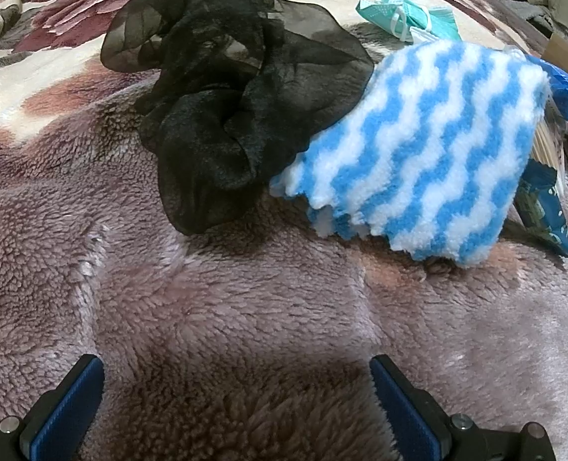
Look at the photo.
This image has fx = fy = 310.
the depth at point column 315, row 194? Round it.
4 inches
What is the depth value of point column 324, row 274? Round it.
4 inches
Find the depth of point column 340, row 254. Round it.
4 inches
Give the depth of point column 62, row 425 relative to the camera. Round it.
2 inches
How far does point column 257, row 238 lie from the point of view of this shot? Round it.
5 inches
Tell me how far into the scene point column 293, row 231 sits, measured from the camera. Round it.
5 inches
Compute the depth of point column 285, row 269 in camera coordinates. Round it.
4 inches
